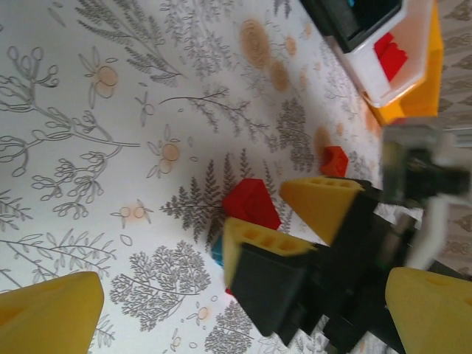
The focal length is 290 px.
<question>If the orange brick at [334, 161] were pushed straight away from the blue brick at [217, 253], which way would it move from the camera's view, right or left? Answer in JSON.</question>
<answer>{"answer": "right"}</answer>
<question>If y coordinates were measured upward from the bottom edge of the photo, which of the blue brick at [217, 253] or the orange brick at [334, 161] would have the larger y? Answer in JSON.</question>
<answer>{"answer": "the orange brick"}</answer>
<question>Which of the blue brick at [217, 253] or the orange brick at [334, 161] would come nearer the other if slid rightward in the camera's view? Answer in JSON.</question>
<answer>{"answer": "the blue brick"}</answer>
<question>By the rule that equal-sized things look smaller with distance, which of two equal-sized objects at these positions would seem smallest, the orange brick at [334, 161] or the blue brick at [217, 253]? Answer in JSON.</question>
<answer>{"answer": "the orange brick"}</answer>
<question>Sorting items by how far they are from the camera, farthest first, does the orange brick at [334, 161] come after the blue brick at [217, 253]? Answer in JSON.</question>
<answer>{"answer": "no"}</answer>
